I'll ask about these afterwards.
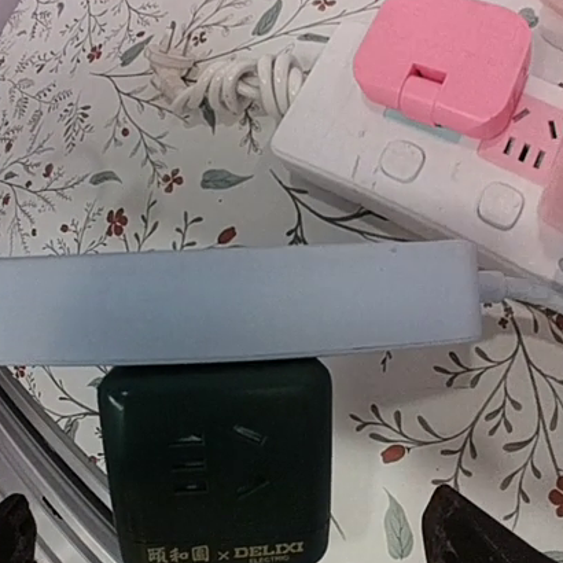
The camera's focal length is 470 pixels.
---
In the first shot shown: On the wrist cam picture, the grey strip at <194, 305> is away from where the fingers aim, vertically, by 3.9 centimeters up.
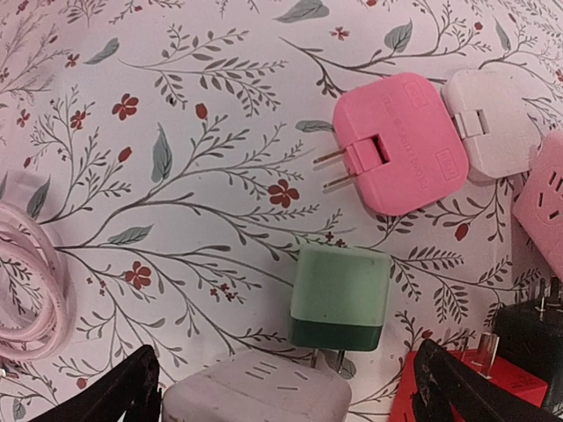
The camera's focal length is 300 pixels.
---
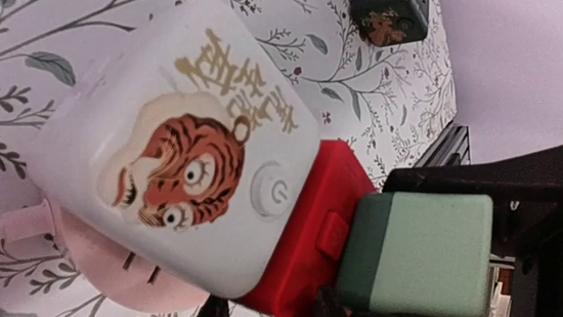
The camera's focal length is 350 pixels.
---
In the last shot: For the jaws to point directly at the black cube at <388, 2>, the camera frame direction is up.
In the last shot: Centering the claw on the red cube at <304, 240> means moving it 0.9 centimeters to the right and 1.9 centimeters up.
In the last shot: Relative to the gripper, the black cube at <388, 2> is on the right.
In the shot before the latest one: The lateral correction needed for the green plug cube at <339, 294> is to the right.
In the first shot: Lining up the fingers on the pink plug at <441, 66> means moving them 8.0 centimeters to the right and 9.7 centimeters up.
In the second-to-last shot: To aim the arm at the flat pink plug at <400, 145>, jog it 5.4 centimeters to the right and 5.9 centimeters up.
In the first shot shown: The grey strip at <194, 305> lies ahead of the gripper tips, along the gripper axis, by 2.9 centimeters.
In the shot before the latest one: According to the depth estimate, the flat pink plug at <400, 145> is 13.1 centimeters from the camera.
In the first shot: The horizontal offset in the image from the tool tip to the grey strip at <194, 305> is 0.7 centimeters to the left.
